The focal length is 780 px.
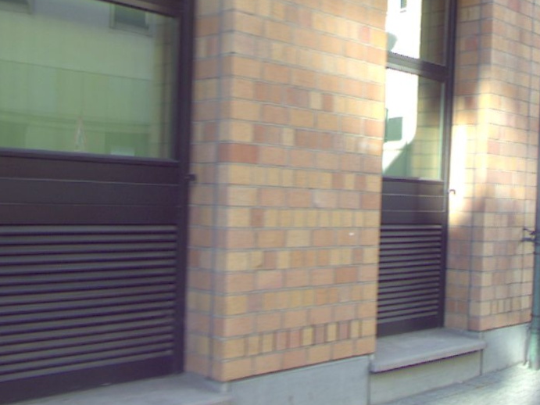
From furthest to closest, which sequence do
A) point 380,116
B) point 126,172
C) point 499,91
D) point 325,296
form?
point 499,91 > point 380,116 > point 325,296 > point 126,172

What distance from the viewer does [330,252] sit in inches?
207

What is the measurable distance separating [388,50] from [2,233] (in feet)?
11.4

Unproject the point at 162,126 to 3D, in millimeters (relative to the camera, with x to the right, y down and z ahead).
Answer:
(-685, -467, 4959)

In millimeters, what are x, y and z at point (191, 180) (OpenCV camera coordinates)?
(-476, -127, 4744)

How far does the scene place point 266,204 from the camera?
188 inches

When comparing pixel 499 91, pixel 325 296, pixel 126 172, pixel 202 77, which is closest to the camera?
pixel 126 172

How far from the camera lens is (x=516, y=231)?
23.3 feet

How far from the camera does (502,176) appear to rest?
688 cm

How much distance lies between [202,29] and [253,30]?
0.33m

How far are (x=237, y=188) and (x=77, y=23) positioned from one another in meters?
1.30

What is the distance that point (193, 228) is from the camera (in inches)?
188

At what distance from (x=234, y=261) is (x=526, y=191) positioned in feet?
12.0

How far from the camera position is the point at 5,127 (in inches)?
164

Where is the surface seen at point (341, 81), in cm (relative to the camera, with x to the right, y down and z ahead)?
(48, -79, 526)

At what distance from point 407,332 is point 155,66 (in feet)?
10.0

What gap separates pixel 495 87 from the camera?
673 cm

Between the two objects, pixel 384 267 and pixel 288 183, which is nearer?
pixel 288 183

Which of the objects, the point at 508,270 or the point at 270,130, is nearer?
the point at 270,130

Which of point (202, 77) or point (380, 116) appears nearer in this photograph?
point (202, 77)

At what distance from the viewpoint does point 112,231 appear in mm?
4440

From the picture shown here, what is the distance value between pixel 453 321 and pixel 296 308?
242 centimetres

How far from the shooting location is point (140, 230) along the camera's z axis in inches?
180
